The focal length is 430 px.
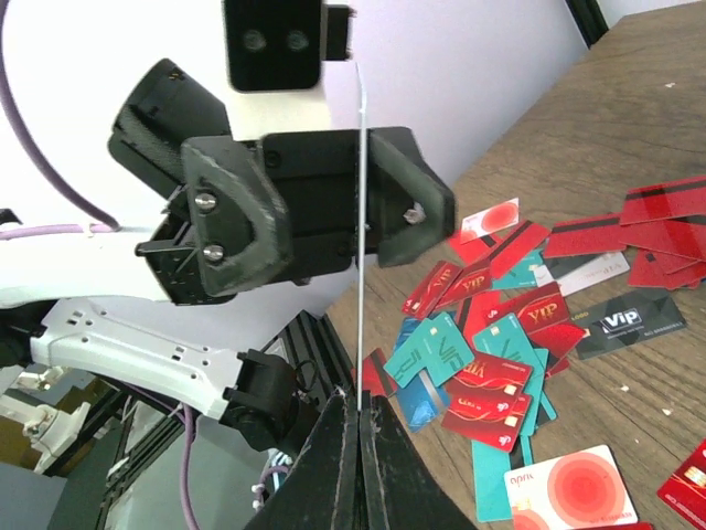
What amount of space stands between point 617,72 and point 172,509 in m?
0.946

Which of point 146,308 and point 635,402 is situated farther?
point 146,308

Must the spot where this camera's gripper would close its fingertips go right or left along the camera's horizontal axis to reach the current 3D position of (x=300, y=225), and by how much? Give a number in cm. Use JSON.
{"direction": "left", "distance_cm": 2.6}

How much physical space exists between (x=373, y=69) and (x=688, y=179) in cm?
46.3

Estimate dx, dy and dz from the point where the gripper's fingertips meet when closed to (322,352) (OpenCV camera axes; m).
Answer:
(-0.046, 0.103, 0.579)

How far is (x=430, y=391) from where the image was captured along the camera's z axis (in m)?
0.476

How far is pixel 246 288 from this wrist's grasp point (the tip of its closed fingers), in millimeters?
90

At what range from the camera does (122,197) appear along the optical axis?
0.642 meters

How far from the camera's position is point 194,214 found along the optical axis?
0.175 metres

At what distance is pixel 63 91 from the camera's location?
57.6 cm

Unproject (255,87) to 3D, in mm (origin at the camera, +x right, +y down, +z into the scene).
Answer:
(-42, -77, 187)

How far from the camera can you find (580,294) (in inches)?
16.71

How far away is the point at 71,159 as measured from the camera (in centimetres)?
61.0

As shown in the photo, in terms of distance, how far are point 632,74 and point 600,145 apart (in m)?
0.142

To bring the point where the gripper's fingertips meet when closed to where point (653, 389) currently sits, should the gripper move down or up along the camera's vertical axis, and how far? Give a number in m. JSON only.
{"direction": "down", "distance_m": 0.061}

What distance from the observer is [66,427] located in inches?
47.50

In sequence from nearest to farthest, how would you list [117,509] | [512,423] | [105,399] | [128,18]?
[512,423] < [128,18] < [117,509] < [105,399]

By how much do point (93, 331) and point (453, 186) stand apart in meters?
0.564

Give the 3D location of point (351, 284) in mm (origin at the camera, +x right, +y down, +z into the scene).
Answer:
(1, 34, 750)

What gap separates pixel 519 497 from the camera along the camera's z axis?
1.121 feet

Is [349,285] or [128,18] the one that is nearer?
[128,18]

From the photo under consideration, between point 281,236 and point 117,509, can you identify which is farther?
point 117,509

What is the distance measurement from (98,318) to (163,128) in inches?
10.82

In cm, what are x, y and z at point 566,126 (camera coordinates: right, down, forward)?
(31.3, -20.1, 62.0)

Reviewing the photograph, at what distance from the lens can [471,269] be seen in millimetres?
559

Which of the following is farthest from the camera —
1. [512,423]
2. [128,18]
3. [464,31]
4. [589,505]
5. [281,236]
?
[464,31]

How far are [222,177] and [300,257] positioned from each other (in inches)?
2.51
